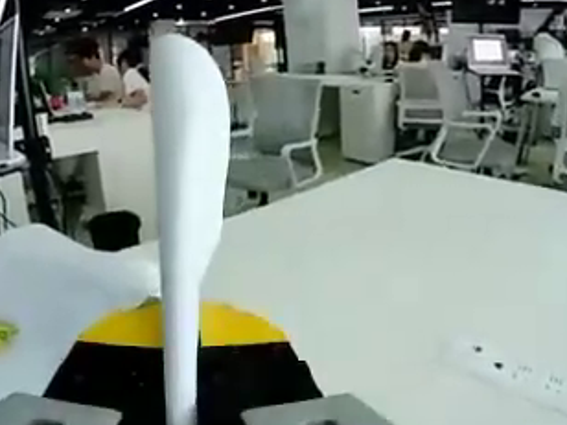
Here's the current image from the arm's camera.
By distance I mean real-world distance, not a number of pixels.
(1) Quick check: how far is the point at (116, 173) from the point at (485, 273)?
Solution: 182.0 centimeters
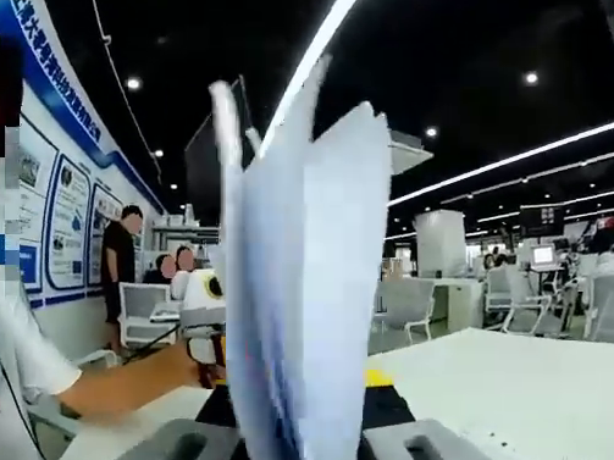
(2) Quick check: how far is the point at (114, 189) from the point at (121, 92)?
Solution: 125.9 centimeters
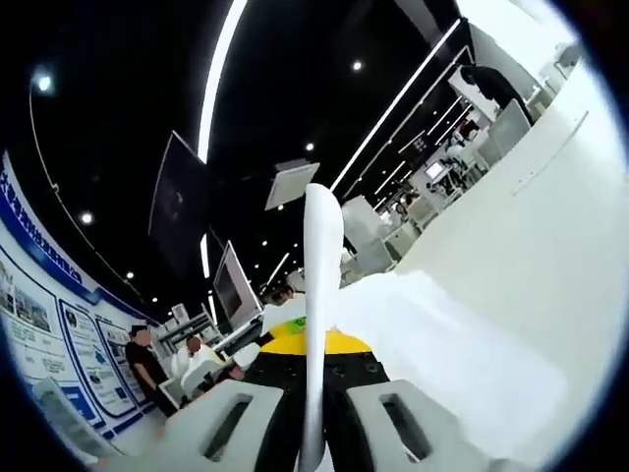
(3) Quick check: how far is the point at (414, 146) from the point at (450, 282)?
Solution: 291.5 centimeters
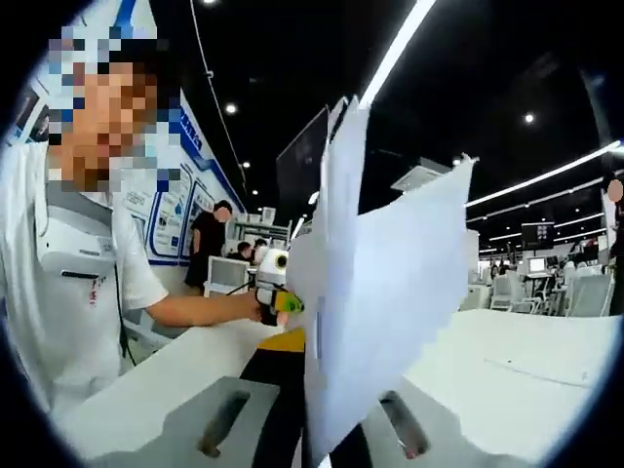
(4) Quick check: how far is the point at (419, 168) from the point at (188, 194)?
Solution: 336.1 centimeters
